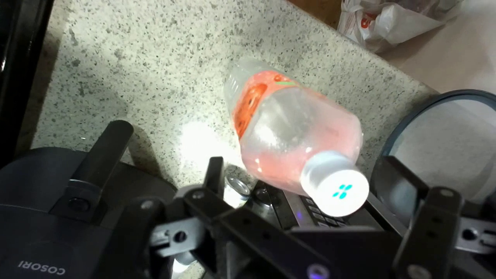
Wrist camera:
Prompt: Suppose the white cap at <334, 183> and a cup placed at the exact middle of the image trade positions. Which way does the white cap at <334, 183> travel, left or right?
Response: Left

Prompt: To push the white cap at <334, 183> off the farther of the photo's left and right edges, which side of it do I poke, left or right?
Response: Right

